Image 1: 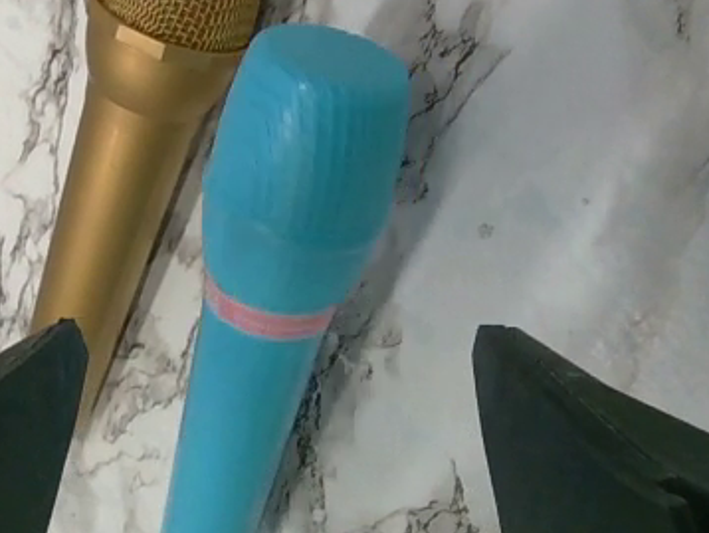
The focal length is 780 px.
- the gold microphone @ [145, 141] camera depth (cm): 23
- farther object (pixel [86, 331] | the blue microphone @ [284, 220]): pixel [86, 331]
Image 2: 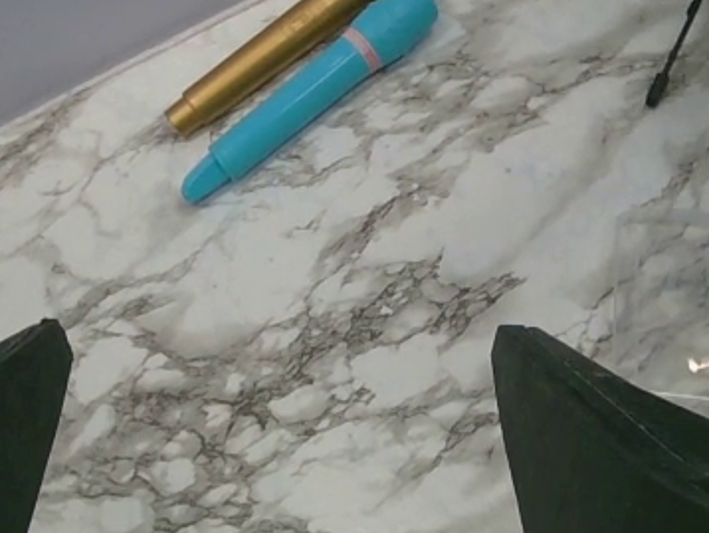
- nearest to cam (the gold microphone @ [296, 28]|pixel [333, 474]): pixel [333, 474]
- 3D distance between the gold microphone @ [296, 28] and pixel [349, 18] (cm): 4
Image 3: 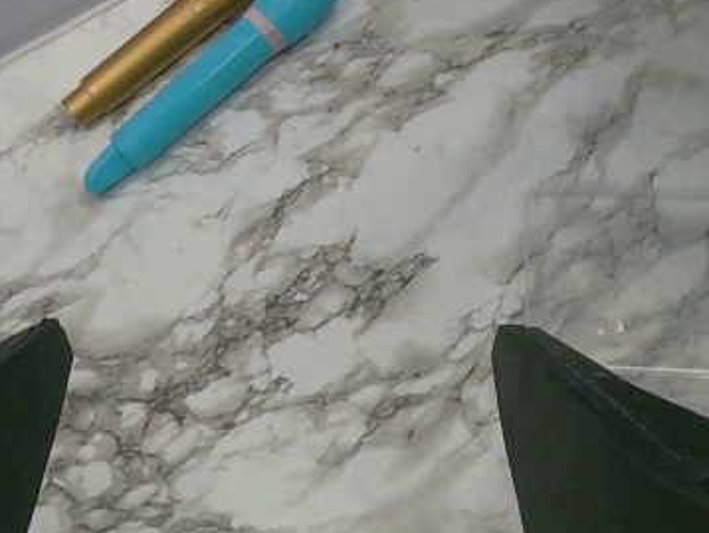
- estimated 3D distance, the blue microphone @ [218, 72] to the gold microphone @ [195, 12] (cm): 6
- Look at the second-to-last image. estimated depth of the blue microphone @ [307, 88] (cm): 57
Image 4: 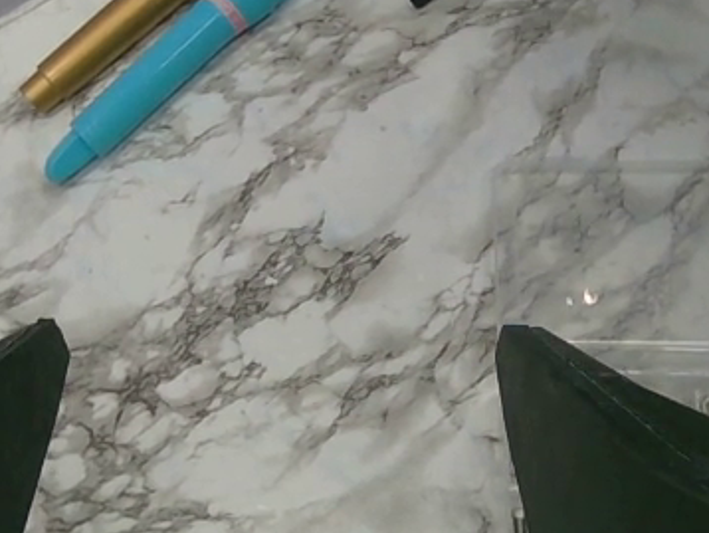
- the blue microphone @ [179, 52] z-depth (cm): 53
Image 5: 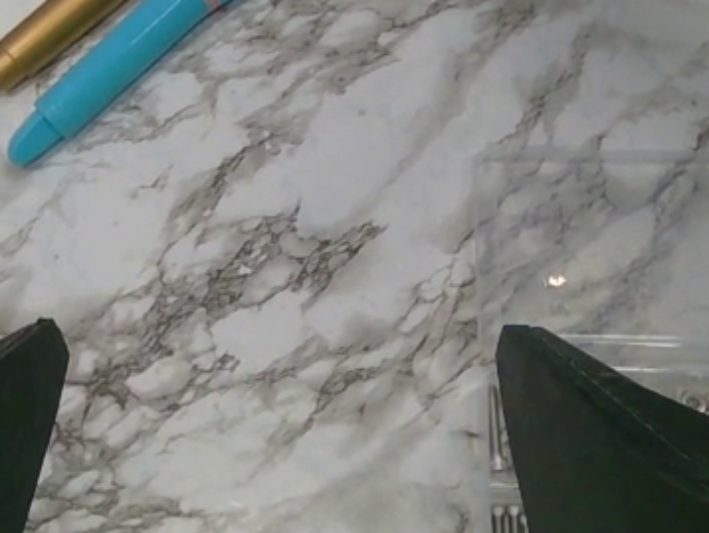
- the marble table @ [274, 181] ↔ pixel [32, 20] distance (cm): 20
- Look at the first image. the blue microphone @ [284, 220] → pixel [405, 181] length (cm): 6
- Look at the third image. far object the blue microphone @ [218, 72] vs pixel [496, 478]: blue microphone @ [218, 72]
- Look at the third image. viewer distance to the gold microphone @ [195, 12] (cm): 57
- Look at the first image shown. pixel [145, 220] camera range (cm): 25
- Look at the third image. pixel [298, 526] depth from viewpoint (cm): 46
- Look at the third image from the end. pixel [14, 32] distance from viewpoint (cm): 61
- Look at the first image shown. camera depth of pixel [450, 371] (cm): 23
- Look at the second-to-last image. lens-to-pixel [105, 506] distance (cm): 46
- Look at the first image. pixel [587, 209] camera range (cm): 19
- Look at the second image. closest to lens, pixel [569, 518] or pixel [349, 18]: pixel [569, 518]
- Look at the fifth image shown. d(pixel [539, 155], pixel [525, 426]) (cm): 39
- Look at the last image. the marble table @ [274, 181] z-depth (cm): 50
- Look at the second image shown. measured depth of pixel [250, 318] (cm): 54
